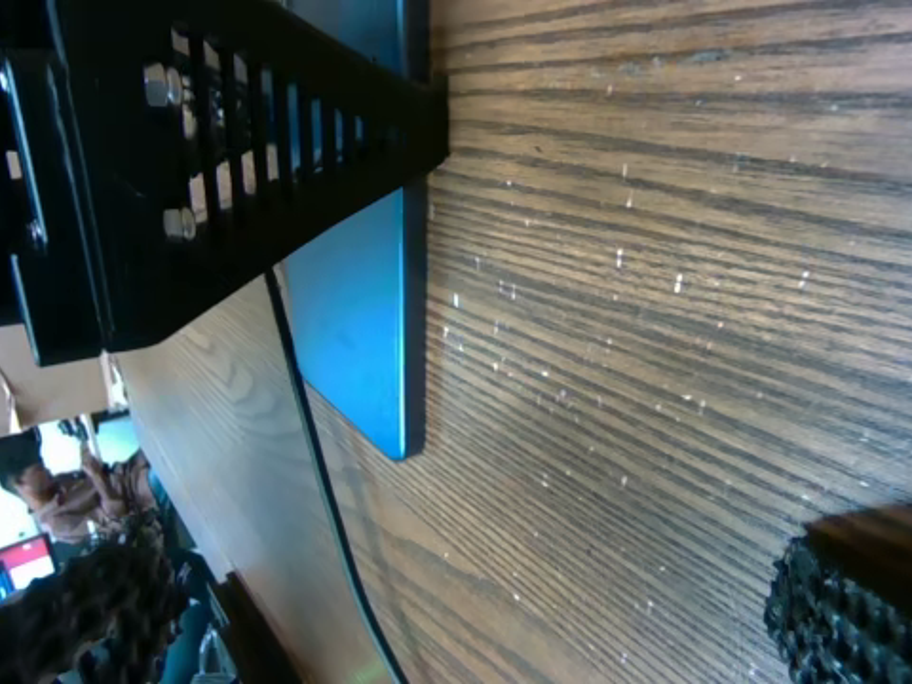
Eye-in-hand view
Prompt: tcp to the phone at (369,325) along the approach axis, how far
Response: about 0.094 meters

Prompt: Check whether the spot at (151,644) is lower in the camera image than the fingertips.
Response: yes

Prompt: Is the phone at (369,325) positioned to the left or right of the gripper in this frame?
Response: left

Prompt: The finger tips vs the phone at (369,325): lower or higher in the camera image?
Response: lower

